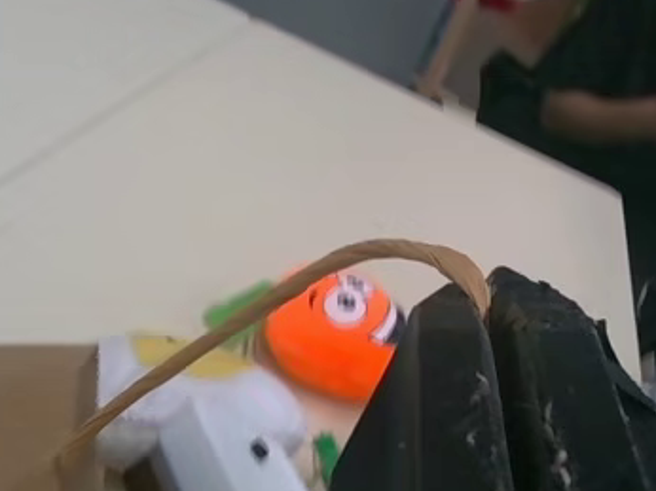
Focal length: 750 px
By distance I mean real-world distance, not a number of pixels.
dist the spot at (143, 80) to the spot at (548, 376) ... 55.7 cm
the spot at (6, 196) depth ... 42.8 cm
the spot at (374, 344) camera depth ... 37.1 cm
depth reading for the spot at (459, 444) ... 6.1 cm
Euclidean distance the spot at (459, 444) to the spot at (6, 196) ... 41.2 cm
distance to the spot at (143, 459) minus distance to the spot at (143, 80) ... -35.1 cm
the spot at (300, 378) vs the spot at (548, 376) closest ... The spot at (548, 376)
